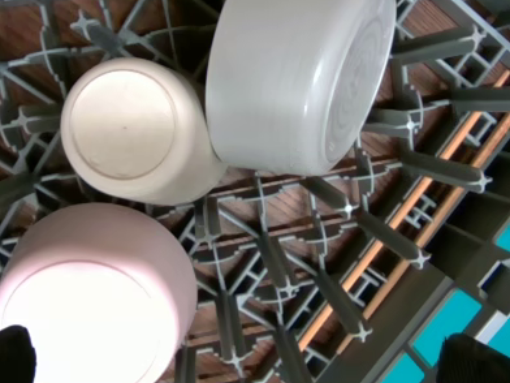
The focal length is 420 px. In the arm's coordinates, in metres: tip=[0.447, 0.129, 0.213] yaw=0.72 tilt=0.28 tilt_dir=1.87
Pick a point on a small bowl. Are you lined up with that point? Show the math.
Small bowl: at (307, 18)
Where the gripper would land: (204, 193)
Offset right in the image ≈ 0.036 m
Offset up in the image ≈ 0.087 m
Image right, in the arm's axes = (cos(yaw), sin(yaw)) = (cos(0.72), sin(0.72)) = (0.752, 0.659)
Image up, in the arm's axes = (-sin(yaw), cos(yaw)) = (-0.659, 0.752)
Move = offset right × image right + offset up × image up = 0.036 × (0.752, 0.659) + 0.087 × (-0.659, 0.752) = (-0.030, 0.089) m
Target = tip + move = (0.447, 0.129) + (-0.030, 0.089) = (0.417, 0.218) m
Distance to move = √((-0.030)² + 0.089²) = 0.094 m
Lined up (within 0.02 m)? 0.094 ≥ 0.02, so no
